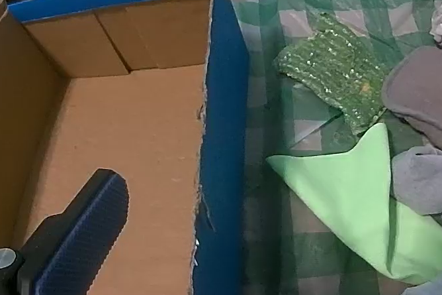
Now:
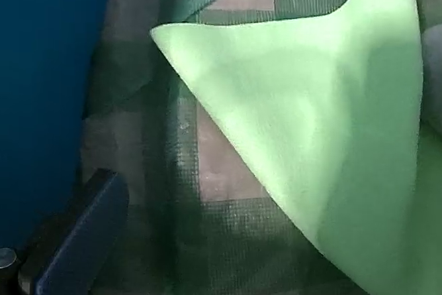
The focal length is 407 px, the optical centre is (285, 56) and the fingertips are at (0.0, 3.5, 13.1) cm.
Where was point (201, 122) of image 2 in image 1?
[292, 199]
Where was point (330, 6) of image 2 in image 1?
[348, 148]
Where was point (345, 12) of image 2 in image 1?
[355, 150]
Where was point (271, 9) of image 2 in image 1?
[320, 149]
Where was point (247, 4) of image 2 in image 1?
[309, 147]
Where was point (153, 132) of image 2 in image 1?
[265, 205]
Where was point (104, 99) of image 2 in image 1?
[238, 192]
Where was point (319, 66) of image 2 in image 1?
[345, 174]
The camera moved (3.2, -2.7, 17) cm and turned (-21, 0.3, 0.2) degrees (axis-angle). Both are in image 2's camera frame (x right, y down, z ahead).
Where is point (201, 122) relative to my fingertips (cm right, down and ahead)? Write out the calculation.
Match in image 1: (292, 199)
Lens distortion: small
Corrected for the turn = (292, 199) rotated by (21, -0.3, -0.2) degrees = (290, 44)
Shift in x = 290 - 201 = 89 px
Pixels from centre = 290 - 285 = 5 px
Depth = (focal length * move right - pixels from centre * move ahead) / shift = (407 * 3.2 - 5 * 17) / 89 = (1302.4 - 85) / 89 = 1217.4 / 89 = 13.7 cm
Right of the camera = (x - centre x) * depth / focal length = (201 - 285) * 13.7 / 407 = -2.8 cm
Down from the camera = (y - centre y) * depth / focal length = (122 - 56) * 13.7 / 407 = 2.2 cm
From the fingertips = (right, down, depth) - fingertips = (-2.8, 2.2, 13.7) - (0.0, 3.5, 13.1) = (-2.8, -1.3, 0.6) cm
Would closing now pinch that exact spot? maybe
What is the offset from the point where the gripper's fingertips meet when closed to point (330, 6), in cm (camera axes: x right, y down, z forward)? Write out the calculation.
Match in image 1: (348, 148)
Lens distortion: too large to triangulate
Estimated depth ~ 15.9 cm
Right of the camera = (x - centre x) * depth / focal length = (330 - 285) * 15.9 / 407 = 1.8 cm
Down from the camera = (y - centre y) * depth / focal length = (6 - 56) * 15.9 / 407 = -2.0 cm
From the fingertips = (right, down, depth) - fingertips = (1.8, -2.0, 15.9) - (0.0, 3.5, 13.1) = (1.8, -5.5, 2.8) cm
Would closing now pinch that exact spot? no
